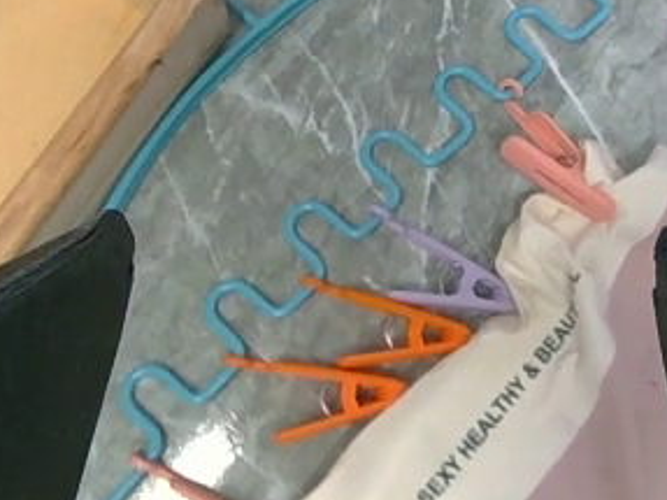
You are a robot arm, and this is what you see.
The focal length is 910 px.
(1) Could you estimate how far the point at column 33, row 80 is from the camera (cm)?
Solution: About 42.1 cm.
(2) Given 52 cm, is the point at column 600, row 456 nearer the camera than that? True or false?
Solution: True.
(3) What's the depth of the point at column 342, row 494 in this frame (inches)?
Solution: About 15.4 in.
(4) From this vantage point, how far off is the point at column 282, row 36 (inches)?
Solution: About 17.0 in.
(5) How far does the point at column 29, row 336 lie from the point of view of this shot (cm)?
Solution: About 11.8 cm.
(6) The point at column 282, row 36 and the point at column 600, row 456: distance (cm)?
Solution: About 23.9 cm.
